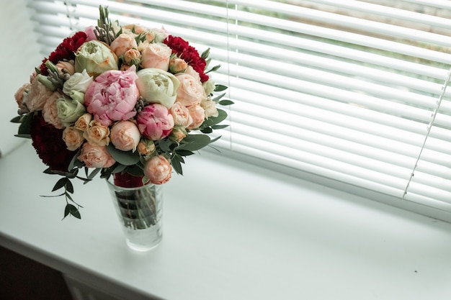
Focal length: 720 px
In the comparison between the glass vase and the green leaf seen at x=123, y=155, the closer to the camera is the green leaf.
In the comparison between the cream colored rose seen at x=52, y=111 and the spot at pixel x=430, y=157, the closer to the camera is the cream colored rose seen at x=52, y=111.
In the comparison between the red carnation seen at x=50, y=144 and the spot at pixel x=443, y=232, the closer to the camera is the red carnation seen at x=50, y=144.
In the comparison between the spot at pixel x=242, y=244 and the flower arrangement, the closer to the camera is the flower arrangement.
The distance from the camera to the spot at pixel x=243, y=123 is 5 ft.
